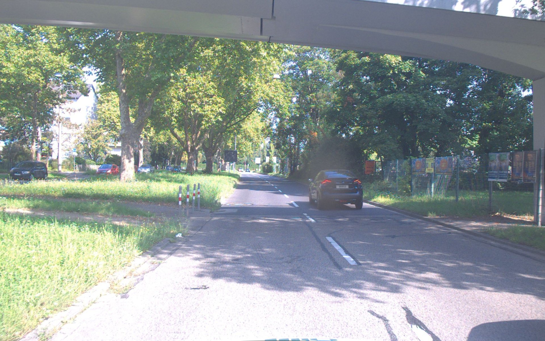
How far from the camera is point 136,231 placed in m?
9.03

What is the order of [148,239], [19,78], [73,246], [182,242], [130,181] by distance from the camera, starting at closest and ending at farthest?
[73,246], [148,239], [182,242], [130,181], [19,78]

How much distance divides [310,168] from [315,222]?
130 ft

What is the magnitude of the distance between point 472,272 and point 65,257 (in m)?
5.78

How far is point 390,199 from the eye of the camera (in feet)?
62.8

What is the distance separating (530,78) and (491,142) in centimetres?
1511

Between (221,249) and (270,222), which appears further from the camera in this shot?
(270,222)

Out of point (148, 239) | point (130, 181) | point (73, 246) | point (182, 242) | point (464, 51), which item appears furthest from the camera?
point (130, 181)

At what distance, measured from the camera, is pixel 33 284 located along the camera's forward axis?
190 inches

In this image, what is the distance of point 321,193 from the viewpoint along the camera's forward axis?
1735 centimetres

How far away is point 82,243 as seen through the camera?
23.2 ft

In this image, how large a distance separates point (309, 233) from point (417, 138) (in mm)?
20647

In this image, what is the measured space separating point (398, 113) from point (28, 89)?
30712 mm

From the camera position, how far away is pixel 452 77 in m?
29.4

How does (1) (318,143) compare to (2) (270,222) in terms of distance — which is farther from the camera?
(1) (318,143)

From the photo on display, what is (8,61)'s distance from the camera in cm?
3669

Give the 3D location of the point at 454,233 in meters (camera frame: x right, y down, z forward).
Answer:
(4.29, 1.50, 11.05)

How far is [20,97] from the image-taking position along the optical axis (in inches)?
1574

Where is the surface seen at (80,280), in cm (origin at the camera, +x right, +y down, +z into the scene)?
(-236, 129, 551)

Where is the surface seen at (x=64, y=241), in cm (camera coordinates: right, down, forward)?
(-322, 106, 696)

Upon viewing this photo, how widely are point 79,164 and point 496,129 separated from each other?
5995 centimetres

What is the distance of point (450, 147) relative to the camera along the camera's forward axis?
87.2 feet

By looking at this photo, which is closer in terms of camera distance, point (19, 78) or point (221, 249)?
point (221, 249)
